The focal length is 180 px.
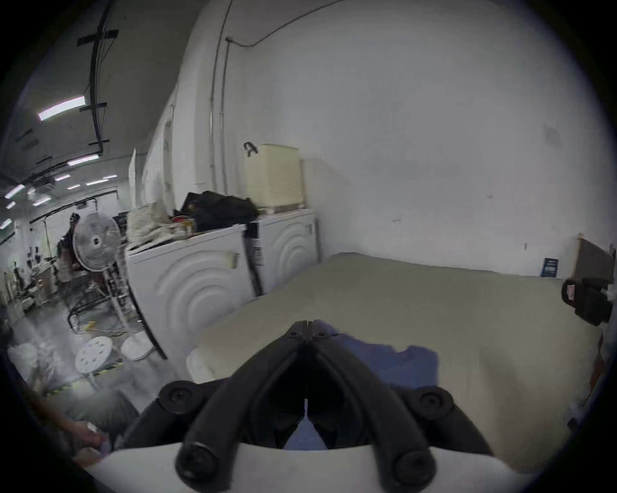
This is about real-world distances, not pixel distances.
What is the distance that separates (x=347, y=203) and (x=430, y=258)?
0.708 m

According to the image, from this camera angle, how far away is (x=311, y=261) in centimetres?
136.2

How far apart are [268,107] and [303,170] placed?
82.2 centimetres

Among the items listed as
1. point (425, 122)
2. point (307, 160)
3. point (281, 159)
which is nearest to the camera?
point (425, 122)

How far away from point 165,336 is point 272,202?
3.232 feet

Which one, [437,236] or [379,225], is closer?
[437,236]

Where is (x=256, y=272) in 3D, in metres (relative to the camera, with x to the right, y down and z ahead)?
(-0.296, 0.146, 1.002)

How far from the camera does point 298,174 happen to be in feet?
4.420

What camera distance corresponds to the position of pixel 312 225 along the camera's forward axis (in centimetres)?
133.8

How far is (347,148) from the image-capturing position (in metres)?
1.173

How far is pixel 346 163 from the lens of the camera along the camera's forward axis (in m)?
1.214

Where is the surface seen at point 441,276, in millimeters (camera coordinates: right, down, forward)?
(734, 162, 832)

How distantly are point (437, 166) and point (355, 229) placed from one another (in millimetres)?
730

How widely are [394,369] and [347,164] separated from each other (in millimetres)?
1245

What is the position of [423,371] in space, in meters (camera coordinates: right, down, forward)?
(0.298, 0.324, 0.340)

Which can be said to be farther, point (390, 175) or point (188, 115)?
point (188, 115)

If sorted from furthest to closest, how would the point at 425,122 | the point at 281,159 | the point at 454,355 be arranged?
the point at 281,159
the point at 425,122
the point at 454,355

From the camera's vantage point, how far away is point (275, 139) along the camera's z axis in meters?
1.499

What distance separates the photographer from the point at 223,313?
0.757 metres

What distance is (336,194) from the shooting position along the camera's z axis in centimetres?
133.2

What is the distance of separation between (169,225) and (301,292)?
2.297 ft

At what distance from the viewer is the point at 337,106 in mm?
1090

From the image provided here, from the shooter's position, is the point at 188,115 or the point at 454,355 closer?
the point at 454,355
